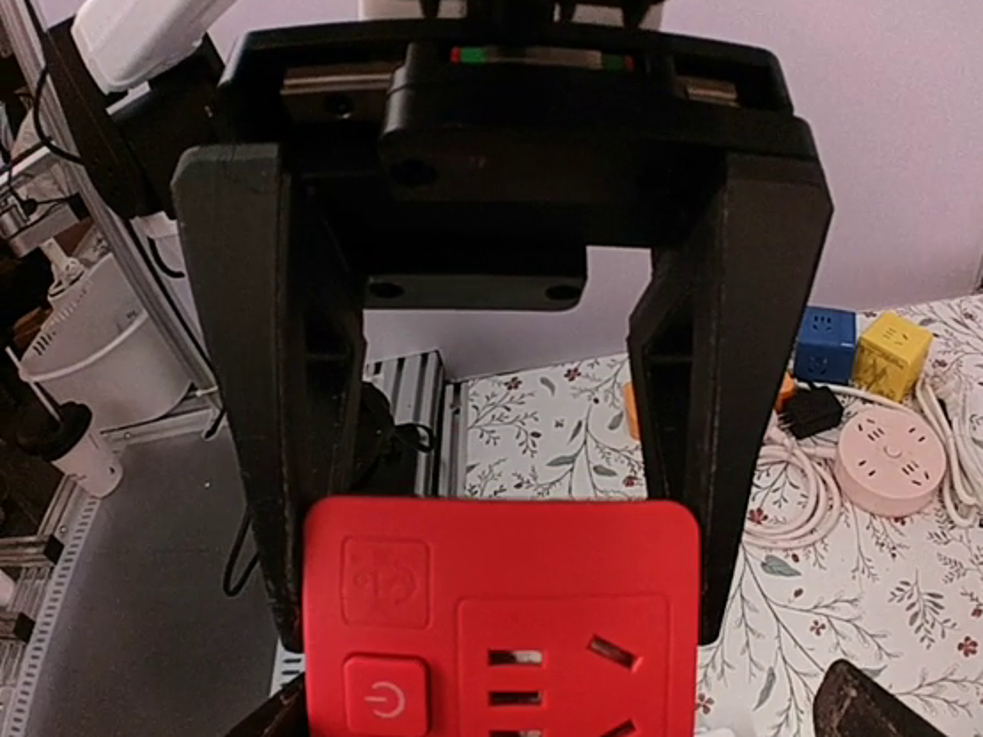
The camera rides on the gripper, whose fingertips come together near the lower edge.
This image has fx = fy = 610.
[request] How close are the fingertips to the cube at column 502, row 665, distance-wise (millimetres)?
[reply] 22 millimetres.
